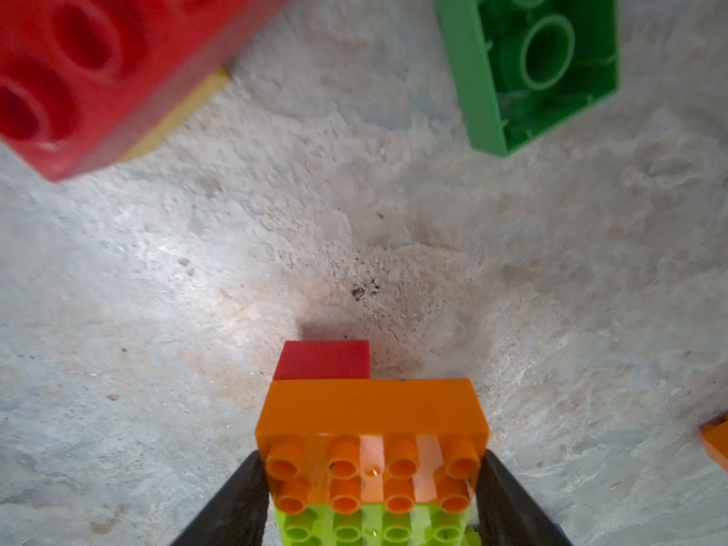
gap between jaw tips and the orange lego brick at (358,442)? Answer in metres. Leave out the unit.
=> 0.018
